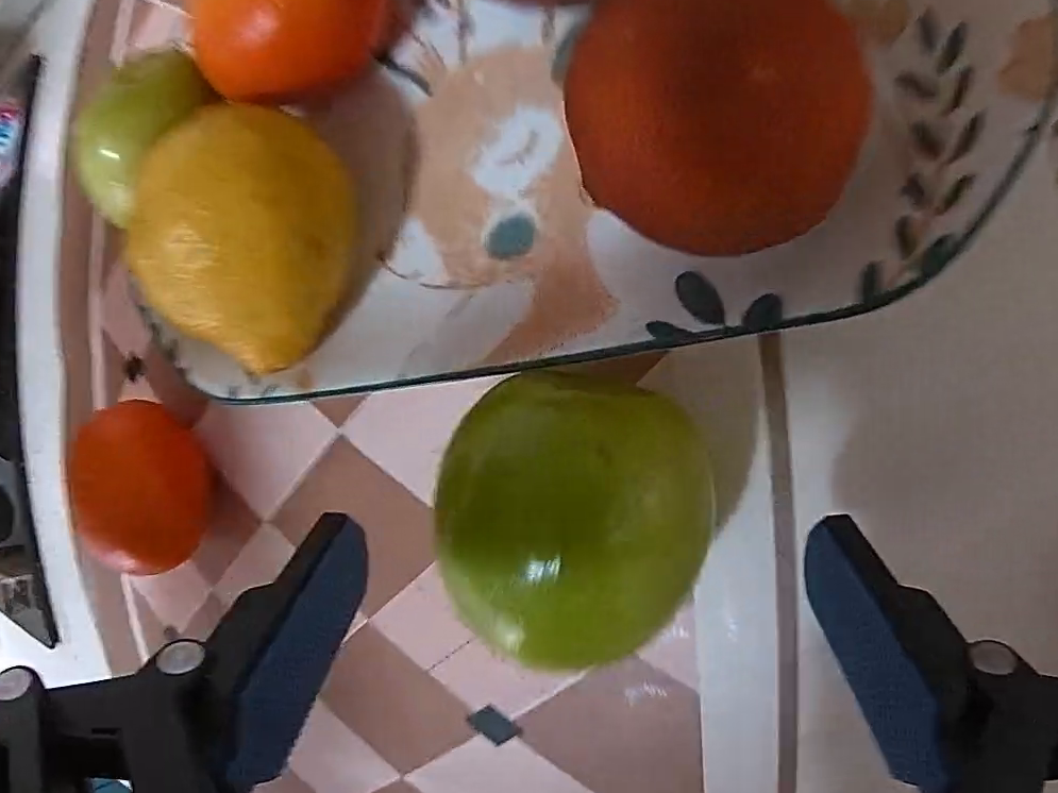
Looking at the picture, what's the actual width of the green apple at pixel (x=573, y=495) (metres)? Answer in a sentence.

To grasp the green apple at pixel (x=573, y=495), the gripper must open about 0.051 metres.

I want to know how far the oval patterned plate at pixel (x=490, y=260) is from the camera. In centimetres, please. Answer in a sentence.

The range from the camera to the oval patterned plate at pixel (x=490, y=260) is 15.7 centimetres.

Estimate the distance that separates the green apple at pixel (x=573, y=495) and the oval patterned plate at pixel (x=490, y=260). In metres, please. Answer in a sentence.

Going straight from the green apple at pixel (x=573, y=495) to the oval patterned plate at pixel (x=490, y=260) covers 0.071 metres.

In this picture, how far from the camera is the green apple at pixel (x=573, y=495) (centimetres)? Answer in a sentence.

In camera coordinates, the green apple at pixel (x=573, y=495) has a depth of 10.7 centimetres.

